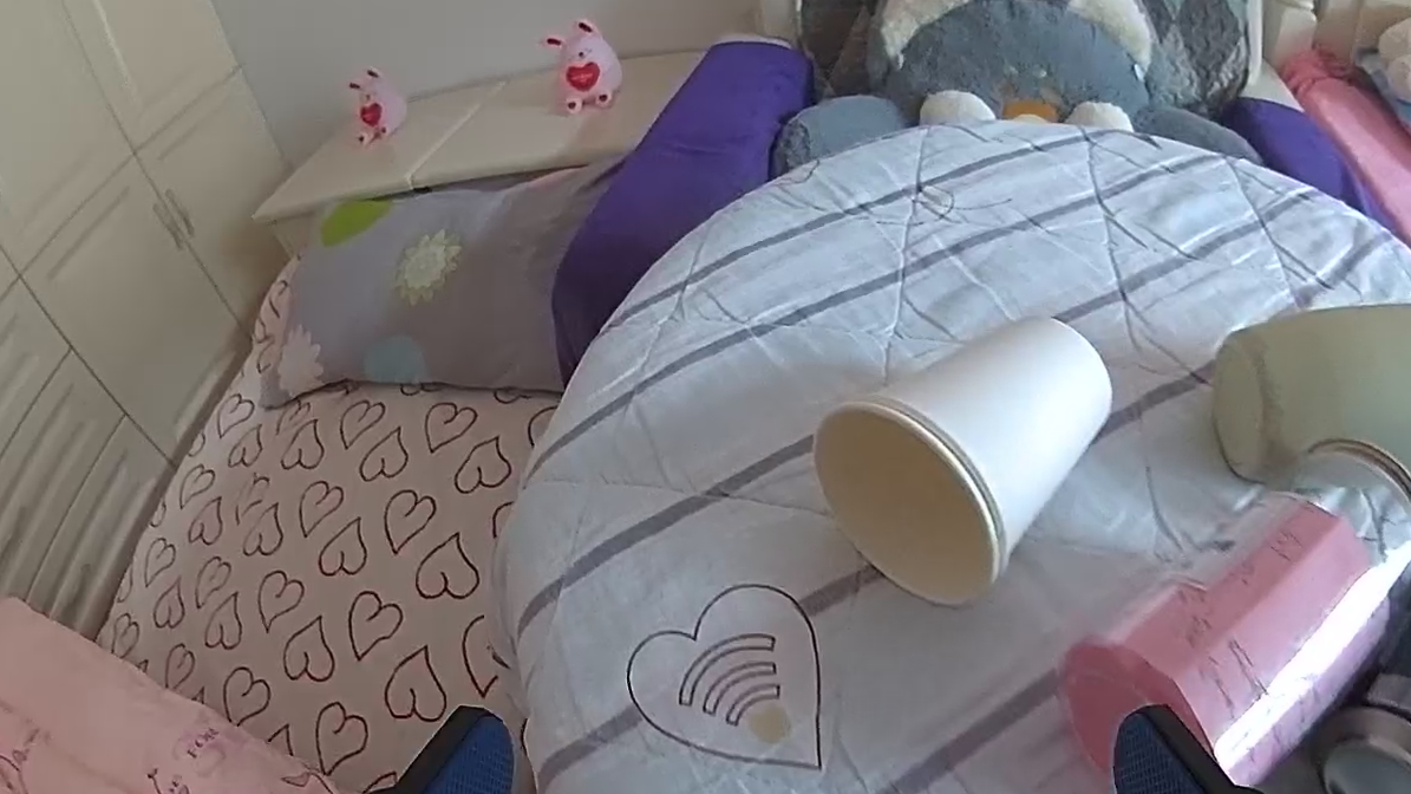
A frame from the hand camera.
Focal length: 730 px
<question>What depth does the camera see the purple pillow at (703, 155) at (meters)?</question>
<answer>Around 0.722 m.</answer>
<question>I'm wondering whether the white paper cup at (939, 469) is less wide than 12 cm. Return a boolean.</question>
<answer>True</answer>
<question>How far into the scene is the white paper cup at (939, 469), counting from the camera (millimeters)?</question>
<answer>Around 201 mm.</answer>
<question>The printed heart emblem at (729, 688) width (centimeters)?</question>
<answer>Around 6.4 cm.</answer>
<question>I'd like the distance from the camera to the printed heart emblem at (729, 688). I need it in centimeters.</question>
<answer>Around 23.0 cm.</answer>
